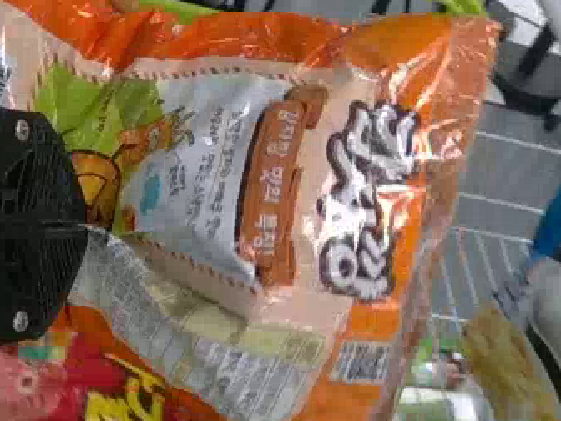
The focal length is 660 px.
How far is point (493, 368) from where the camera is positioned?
1.635ft

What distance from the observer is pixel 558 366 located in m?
0.444

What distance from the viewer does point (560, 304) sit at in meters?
0.454

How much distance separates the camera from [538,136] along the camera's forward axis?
211.0 centimetres

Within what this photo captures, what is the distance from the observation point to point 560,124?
2149 millimetres

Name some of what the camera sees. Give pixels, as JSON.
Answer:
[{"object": "orange bag", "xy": [267, 192]}]

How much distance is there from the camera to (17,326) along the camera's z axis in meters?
0.146
